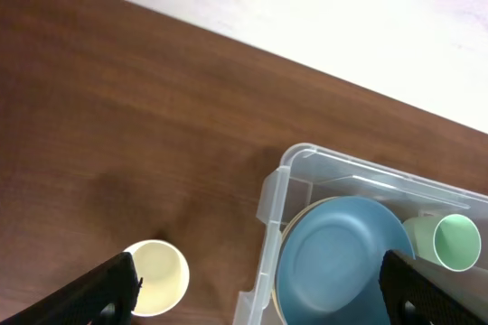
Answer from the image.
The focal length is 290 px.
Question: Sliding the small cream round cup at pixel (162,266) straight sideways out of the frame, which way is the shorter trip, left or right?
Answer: left

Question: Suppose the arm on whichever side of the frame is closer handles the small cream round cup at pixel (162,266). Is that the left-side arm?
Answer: yes

